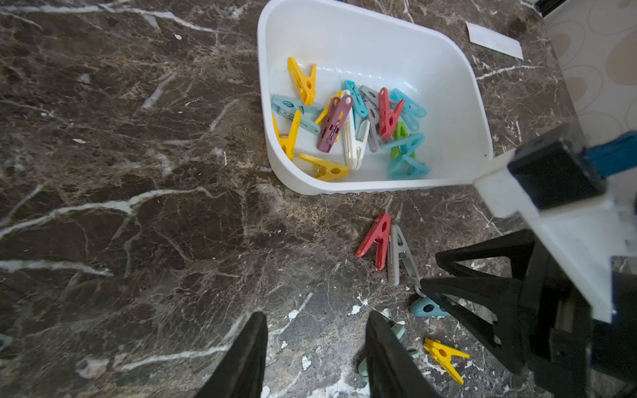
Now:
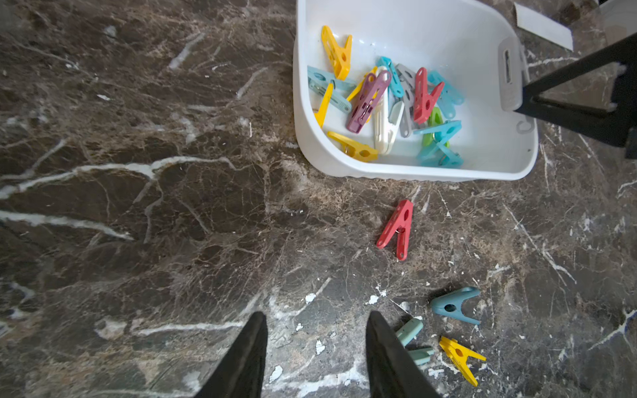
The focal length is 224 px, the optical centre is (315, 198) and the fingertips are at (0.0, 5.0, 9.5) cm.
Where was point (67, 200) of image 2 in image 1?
[45, 243]
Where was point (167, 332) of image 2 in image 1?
[151, 365]
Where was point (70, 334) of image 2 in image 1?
[51, 377]
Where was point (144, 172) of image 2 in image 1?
[122, 209]
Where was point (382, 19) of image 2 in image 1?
[342, 47]
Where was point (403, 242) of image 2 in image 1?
[382, 252]
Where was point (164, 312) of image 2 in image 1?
[147, 344]
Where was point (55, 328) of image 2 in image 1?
[35, 373]
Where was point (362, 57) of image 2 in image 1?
[328, 83]
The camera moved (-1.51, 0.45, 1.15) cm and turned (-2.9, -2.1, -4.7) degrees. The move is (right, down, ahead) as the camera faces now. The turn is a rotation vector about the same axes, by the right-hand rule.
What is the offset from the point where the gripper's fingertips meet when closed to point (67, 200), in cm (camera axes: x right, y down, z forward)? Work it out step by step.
In image 1: (45, 243)
Lens distortion: small
With the camera's turn undone = (45, 243) rotated by (2.9, 2.1, 4.7) degrees = (64, 209)
Disparity in y = 209 - 200 = 9 px, too small to triangulate
Depth ≈ 14.7 cm
Right of the camera = (x - centre x) · depth / focal length = (67 - 315) · 14.7 / 224 = -16.3 cm
Down from the camera = (y - centre y) · depth / focal length = (200 - 198) · 14.7 / 224 = 0.1 cm
From the fingertips = (right, down, depth) - fingertips = (-16.3, 0.1, 14.7) - (0.0, 5.0, 9.5) = (-16.3, -4.9, 5.2) cm
Between the fingers? no
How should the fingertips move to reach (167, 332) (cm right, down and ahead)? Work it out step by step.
In image 1: (151, 365)
Lens distortion: small
With the camera's turn undone = (151, 365) rotated by (2.9, 2.1, 4.7) degrees = (157, 331)
Disparity in x = 157 - 167 = -10 px
Pixels from centre = 157 - 315 = -158 px
Depth = (focal length · move right - pixels from centre · move ahead) / disparity = (224 · (-1.51) - (-158) · 1.15) / (-10) = (-338.24 - (-181.7)) / (-10) = -156.54 / (-10) = 15.7 cm
Right of the camera ≈ -10.4 cm
Down from the camera ≈ 8.9 cm
From the fingertips = (right, down, depth) - fingertips = (-10.4, 8.9, 15.7) - (0.0, 5.0, 9.5) = (-10.4, 3.9, 6.2) cm
Between the fingers? no
